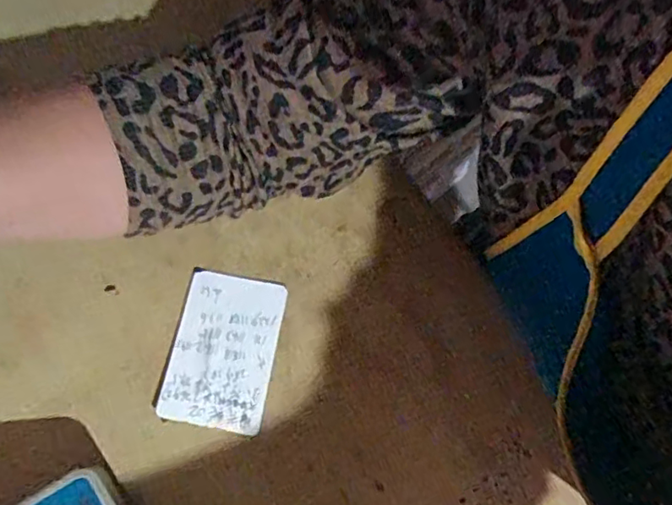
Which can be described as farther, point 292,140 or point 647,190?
point 292,140

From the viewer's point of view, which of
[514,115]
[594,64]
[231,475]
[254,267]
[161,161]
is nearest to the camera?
[594,64]

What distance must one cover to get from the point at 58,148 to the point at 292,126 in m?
0.108

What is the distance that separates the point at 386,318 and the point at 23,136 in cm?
22.2

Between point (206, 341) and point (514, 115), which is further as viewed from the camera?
point (206, 341)

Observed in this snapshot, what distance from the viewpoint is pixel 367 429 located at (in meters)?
0.344

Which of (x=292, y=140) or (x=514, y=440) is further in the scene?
(x=514, y=440)

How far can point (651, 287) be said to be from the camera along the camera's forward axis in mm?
253

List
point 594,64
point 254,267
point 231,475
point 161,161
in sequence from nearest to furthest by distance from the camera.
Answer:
1. point 594,64
2. point 161,161
3. point 231,475
4. point 254,267

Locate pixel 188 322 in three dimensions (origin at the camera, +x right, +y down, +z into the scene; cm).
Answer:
(-8.9, 4.2, 35.1)

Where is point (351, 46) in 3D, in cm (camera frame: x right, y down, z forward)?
(0.7, -9.4, 26.6)

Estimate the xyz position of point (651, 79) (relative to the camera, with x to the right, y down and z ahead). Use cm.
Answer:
(11.6, -6.4, 21.6)

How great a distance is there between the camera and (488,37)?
23.8cm

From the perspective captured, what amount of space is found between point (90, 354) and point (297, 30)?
0.724 feet

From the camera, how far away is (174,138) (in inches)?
11.39

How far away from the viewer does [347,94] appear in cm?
27.6

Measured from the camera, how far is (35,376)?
33.7cm

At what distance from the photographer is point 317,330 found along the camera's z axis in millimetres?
360

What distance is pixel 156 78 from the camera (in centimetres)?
29.1

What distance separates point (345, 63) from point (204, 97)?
0.250 ft

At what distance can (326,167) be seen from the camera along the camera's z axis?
0.320 m

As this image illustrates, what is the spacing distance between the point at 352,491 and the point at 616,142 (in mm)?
231

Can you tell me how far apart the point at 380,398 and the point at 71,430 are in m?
0.179
